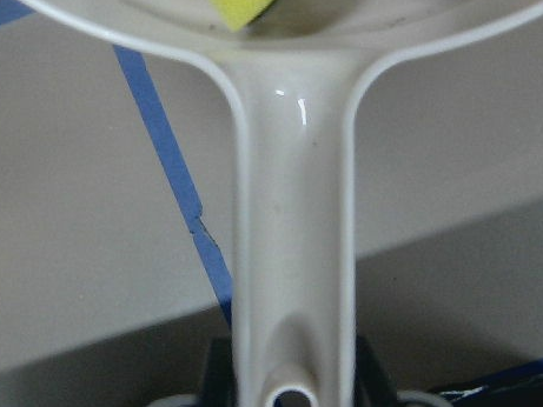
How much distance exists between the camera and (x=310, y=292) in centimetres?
14.4

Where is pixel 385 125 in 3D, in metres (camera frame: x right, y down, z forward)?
(0.048, -0.033, 0.232)

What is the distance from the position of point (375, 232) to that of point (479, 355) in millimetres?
82

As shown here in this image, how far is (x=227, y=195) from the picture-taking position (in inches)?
9.39

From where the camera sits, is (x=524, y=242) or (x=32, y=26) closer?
(x=32, y=26)

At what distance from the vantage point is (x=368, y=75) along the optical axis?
0.480 ft

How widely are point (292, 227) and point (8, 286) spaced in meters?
0.169

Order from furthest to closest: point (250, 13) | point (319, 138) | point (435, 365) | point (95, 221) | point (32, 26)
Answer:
point (435, 365) > point (95, 221) > point (32, 26) > point (250, 13) > point (319, 138)

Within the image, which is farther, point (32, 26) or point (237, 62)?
point (32, 26)

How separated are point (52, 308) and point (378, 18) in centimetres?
19.2

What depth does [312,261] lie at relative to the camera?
145mm

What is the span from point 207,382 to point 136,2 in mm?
132

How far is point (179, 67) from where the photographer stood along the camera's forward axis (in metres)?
0.220

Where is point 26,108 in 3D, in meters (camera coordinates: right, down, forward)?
(-0.103, -0.040, 0.225)

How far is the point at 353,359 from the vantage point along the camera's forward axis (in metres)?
0.142

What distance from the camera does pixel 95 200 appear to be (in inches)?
9.38

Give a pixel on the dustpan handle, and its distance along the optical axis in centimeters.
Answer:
(293, 245), 14.4 centimeters

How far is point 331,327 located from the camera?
144 mm
